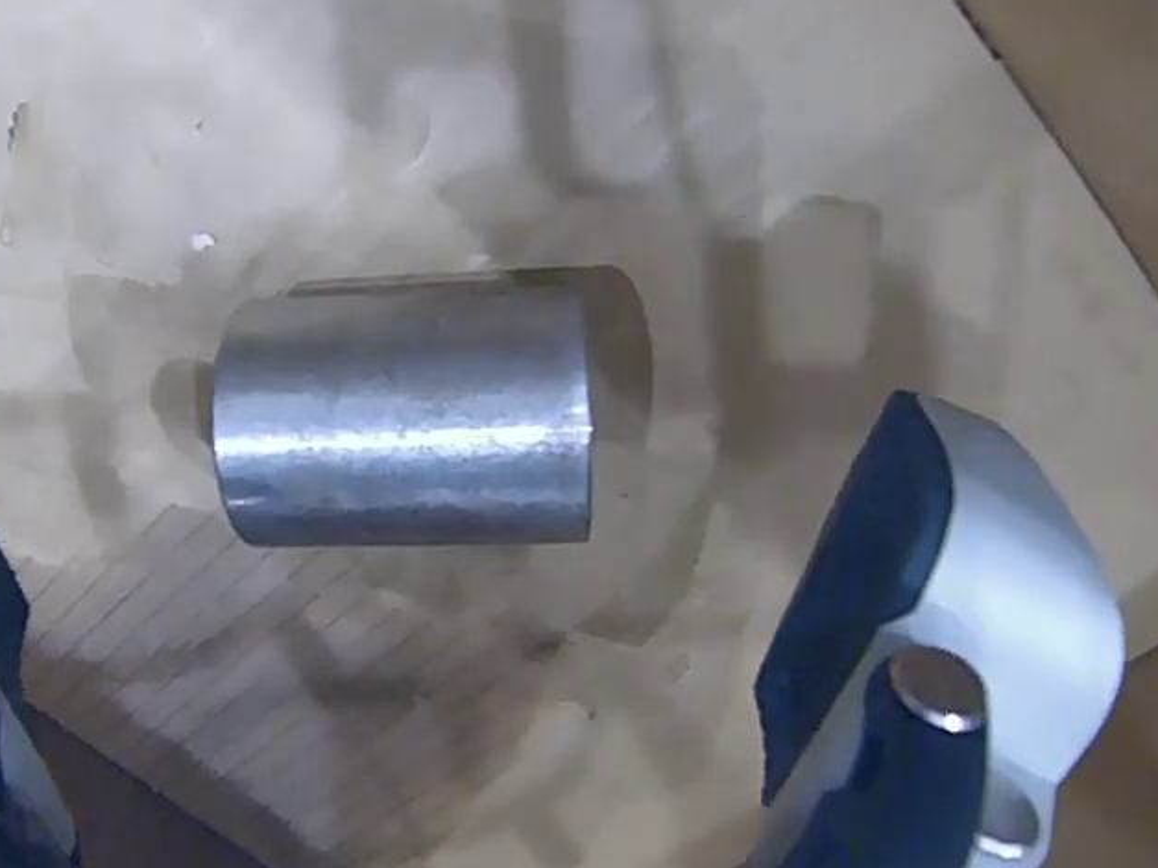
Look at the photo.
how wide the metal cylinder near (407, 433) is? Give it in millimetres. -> About 54 millimetres.
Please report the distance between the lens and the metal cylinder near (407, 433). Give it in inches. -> 5.0 inches, roughly.
